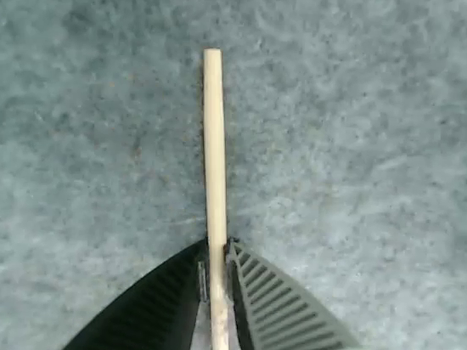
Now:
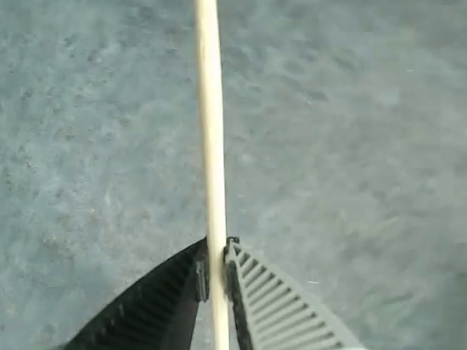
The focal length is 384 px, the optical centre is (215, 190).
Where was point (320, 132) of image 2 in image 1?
hidden
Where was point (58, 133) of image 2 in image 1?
out of view
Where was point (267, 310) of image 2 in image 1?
moved
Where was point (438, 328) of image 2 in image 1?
out of view
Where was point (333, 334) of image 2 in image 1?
on the gripper
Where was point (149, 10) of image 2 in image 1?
out of view
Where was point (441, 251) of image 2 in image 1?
out of view
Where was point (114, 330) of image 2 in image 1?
on the gripper
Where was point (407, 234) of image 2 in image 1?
out of view
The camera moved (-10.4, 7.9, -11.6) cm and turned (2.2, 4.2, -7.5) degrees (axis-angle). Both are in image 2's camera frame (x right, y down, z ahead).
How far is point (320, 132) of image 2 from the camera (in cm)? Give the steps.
Same point in image 1: hidden, so can't triangulate
Estimated depth: about 22.6 cm
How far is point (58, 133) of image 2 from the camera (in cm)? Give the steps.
Same point in image 1: out of view, so can't triangulate
Estimated depth: about 21.9 cm
